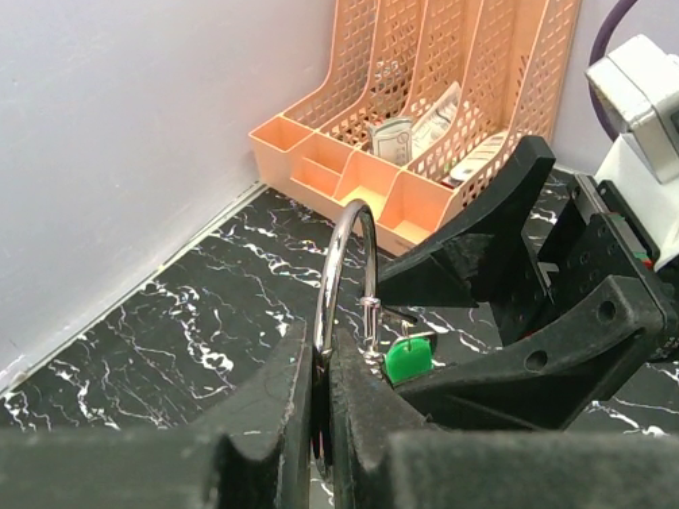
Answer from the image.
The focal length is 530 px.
the point at column 313, row 30 depth estimate:
0.828 m.
the point at column 150, row 301 ↔ the point at column 313, row 30 distance:
0.480 m.
measured depth of the point at column 66, row 41:
0.567 m.
foreground pick, the point at column 242, row 253 vs the point at column 339, row 370:
The point at column 339, row 370.
the point at column 114, row 393 range from camera:
0.603 m.
distance camera to the point at column 150, row 301:
0.696 m.
camera range to the point at column 401, row 216:
0.734 m.
